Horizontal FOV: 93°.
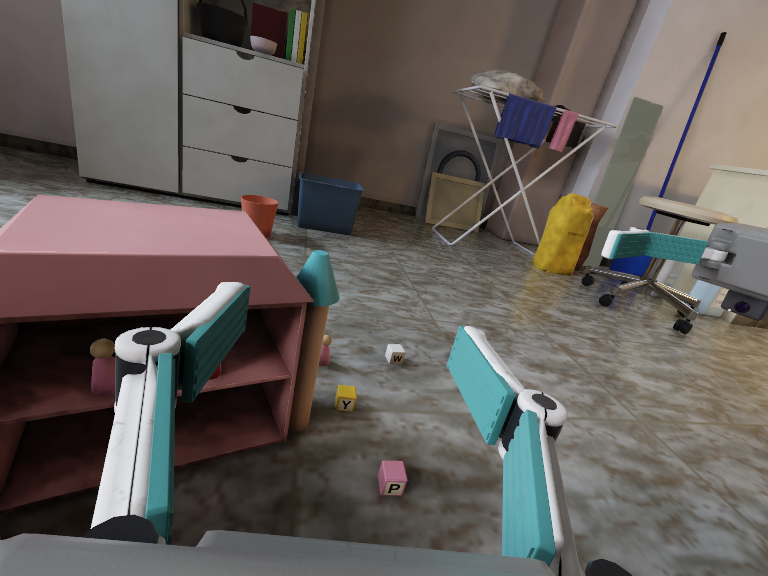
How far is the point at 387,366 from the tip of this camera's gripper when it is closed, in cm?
73.6

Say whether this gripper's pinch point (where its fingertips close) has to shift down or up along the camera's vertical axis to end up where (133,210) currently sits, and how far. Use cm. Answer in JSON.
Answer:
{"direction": "up", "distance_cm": 13.1}

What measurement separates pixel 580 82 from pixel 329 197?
1786 mm

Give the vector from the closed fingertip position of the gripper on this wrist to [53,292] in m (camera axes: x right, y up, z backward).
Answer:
(-0.314, 0.020, -0.189)

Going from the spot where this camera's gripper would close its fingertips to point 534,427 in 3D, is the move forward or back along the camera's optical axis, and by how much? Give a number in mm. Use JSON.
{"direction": "back", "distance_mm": 55}

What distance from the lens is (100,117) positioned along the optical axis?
1606mm

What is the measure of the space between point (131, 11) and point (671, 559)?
91.83 inches

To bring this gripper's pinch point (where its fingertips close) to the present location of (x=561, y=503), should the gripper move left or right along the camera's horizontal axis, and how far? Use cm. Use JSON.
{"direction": "right", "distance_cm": 6.1}

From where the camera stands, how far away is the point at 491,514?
57.8 centimetres

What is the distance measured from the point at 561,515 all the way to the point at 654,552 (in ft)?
2.367

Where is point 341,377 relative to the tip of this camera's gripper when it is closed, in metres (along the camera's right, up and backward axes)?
(-0.081, -0.176, -0.639)

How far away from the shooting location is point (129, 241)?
40.5cm

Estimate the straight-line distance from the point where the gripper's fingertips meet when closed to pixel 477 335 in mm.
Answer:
59

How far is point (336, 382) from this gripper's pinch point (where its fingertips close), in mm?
652

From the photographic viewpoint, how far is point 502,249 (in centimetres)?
235.8

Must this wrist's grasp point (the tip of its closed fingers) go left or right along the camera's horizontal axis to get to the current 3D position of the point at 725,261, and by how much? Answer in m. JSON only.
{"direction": "right", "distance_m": 0.358}

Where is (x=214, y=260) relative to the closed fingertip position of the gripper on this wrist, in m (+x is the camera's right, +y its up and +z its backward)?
(-0.184, 0.056, -0.253)

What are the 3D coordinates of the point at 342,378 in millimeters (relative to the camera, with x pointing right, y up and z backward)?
(-92, -202, -807)

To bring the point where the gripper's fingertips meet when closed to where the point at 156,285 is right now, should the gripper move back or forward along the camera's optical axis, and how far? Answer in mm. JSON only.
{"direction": "forward", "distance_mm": 233}

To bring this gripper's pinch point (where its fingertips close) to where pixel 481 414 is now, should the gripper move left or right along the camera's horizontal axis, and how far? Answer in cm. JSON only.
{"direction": "right", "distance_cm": 5.3}
